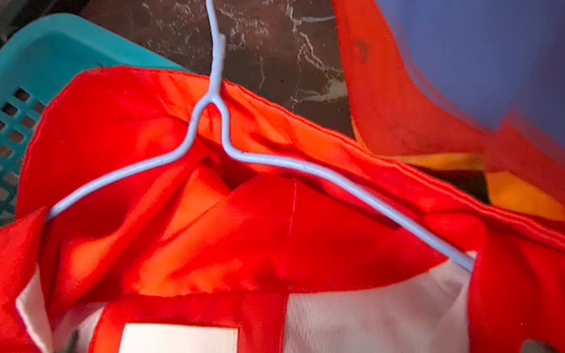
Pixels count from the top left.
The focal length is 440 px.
The spot at pixel [464, 210] sits 6in from the camera.
Measured point to point, the spot at pixel [269, 17] and the spot at pixel [58, 290] are 10in apart.
The distance from the camera to the spot at pixel [10, 207] minus the distance to the spot at pixel [411, 209] comes out to 5in.
